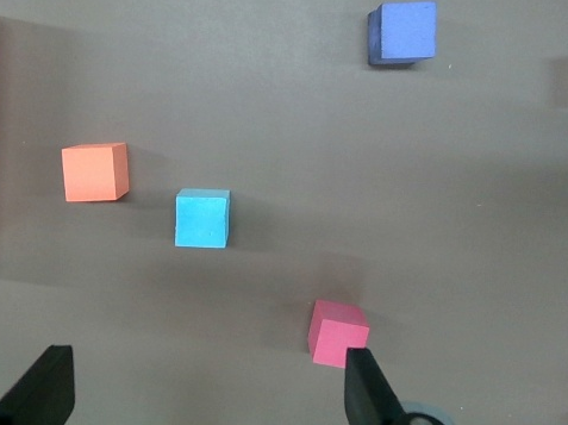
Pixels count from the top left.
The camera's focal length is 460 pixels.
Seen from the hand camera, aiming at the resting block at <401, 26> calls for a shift up.
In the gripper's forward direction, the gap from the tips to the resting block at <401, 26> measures 35.3 cm.
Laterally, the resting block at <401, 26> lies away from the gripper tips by 18.4 cm to the right.
